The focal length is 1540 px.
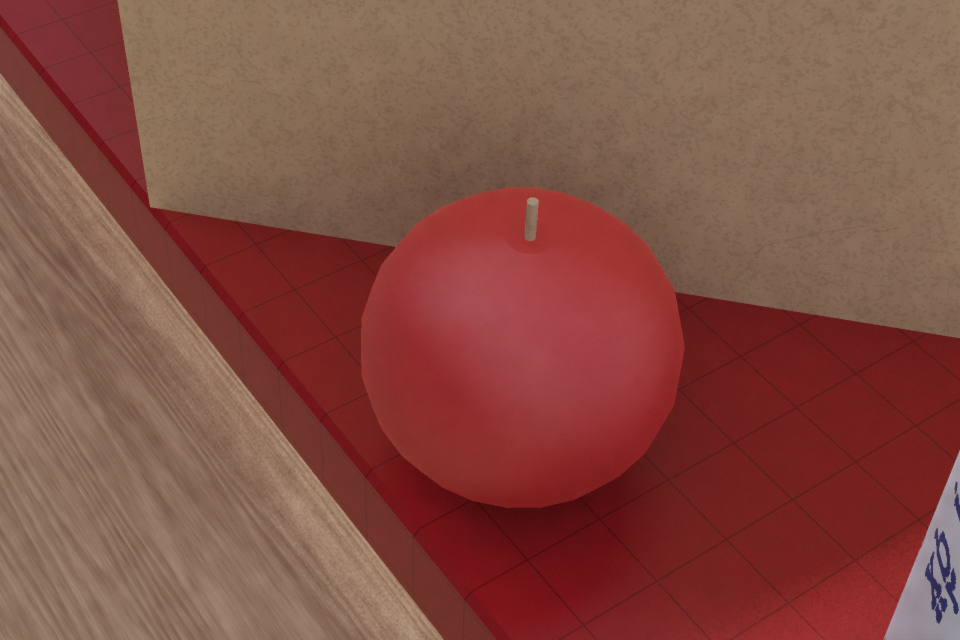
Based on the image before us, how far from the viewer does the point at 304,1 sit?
1.230 ft

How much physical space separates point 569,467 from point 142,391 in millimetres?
1072

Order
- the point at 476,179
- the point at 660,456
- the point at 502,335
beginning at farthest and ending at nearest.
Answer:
1. the point at 476,179
2. the point at 660,456
3. the point at 502,335

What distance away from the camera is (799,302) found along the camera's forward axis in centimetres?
41.2

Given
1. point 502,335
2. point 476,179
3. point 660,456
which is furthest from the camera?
point 476,179

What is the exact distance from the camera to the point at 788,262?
403mm

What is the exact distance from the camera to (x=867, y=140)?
371 mm

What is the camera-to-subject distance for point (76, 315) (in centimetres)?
141.6

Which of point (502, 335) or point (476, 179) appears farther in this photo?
point (476, 179)

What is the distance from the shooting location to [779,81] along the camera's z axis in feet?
1.195

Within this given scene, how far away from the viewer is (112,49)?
0.487 m

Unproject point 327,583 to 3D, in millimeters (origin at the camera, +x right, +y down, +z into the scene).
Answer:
(-121, 209, 1220)

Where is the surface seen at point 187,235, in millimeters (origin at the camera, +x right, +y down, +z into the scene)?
(-81, -24, 428)

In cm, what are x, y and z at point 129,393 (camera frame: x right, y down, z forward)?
(-30.8, 6.5, 135.2)

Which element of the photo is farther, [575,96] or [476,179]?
[476,179]

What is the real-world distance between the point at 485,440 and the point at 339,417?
69 millimetres

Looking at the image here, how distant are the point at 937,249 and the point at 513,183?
11.0cm

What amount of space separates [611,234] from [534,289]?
0.088 feet

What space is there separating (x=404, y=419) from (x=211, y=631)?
90.0 centimetres

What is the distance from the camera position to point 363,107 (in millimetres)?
395

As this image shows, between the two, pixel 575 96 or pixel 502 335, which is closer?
pixel 502 335

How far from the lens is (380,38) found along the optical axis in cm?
37.8

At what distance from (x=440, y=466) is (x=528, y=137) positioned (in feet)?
0.322
